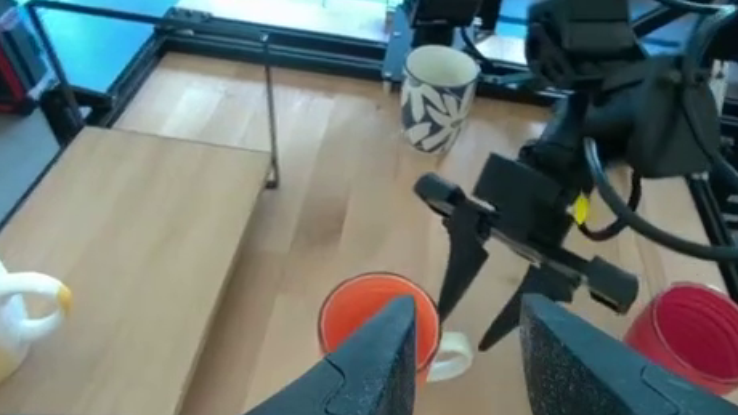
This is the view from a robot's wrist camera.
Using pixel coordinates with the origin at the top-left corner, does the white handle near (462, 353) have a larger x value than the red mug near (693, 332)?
No.
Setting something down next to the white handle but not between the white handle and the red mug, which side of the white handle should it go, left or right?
Left.
